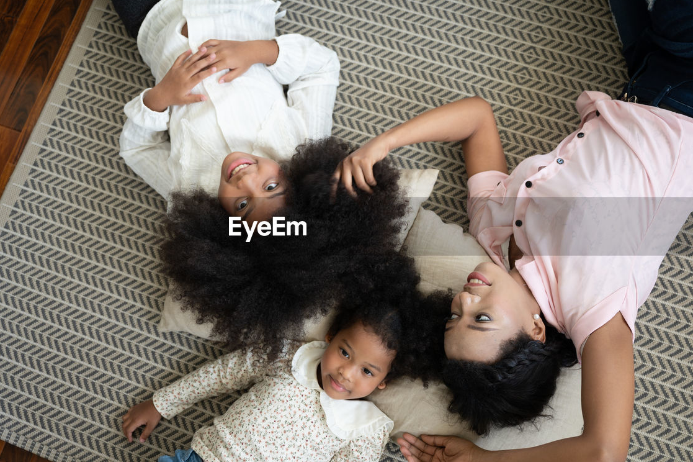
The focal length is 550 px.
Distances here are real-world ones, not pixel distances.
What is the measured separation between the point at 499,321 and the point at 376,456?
0.43 metres

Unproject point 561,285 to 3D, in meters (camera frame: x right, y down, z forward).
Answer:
(0.42, 0.11, 1.10)

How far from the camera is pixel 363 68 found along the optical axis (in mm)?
1442

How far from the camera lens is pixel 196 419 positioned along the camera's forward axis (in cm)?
131

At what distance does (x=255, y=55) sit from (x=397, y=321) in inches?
26.8

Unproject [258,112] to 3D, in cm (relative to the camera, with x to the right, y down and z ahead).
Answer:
(-20, -27, 125)

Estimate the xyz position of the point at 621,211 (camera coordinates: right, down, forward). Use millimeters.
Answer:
(552, -40, 1125)

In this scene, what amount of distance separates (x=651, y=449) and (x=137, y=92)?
5.00 feet

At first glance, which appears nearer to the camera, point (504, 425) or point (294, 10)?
point (504, 425)

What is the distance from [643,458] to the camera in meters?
1.28

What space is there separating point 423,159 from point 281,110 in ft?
1.26

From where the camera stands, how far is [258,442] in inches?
45.4

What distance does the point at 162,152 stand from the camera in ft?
4.26

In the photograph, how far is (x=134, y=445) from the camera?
1299 millimetres

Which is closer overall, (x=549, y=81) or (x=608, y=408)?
(x=608, y=408)

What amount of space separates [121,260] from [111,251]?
0.04 meters

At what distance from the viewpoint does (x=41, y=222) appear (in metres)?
1.37

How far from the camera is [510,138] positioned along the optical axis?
1.41 metres

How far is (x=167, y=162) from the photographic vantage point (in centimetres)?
127

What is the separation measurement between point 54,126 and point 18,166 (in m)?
0.14
